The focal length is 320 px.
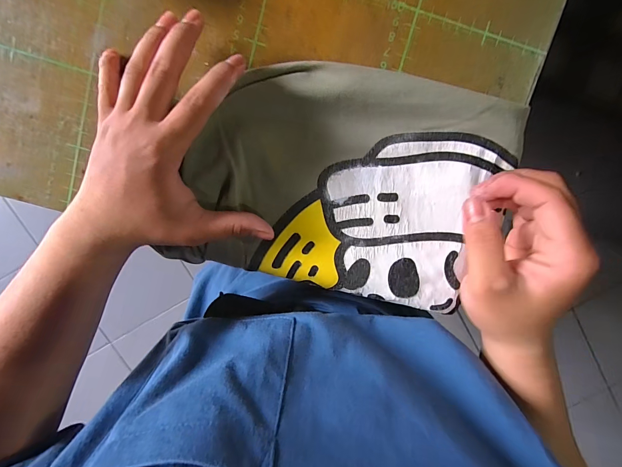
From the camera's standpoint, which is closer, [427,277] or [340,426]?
[340,426]

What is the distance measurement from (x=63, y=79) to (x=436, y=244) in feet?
0.950

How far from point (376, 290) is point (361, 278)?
1.6cm

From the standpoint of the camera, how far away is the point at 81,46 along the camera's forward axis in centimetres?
21.5

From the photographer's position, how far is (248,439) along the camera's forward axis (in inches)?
5.78

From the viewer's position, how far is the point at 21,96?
0.217 metres

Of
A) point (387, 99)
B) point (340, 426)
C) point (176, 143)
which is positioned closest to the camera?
point (340, 426)

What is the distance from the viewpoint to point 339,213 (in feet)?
0.771

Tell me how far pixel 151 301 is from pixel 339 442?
23.72 inches

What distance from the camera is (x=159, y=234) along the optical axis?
20.0cm

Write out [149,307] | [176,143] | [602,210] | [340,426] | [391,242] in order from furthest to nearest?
[602,210] > [149,307] > [391,242] > [176,143] > [340,426]

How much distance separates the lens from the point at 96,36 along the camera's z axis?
0.214 metres

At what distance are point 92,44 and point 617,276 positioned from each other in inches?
71.04

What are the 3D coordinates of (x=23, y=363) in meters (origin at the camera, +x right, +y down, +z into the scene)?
(-0.169, 0.076, 0.186)

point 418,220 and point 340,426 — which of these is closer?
point 340,426

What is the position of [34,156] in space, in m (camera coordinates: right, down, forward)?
(-0.196, -0.055, 0.224)

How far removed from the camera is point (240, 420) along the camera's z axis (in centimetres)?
15.5

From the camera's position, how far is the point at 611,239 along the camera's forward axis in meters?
1.243

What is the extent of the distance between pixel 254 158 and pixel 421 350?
7.00 inches

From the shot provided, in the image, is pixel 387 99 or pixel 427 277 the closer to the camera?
pixel 387 99

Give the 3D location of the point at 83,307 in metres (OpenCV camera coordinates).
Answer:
(-0.145, 0.047, 0.202)

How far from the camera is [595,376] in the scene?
4.919 ft

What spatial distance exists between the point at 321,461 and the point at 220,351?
3.82 inches
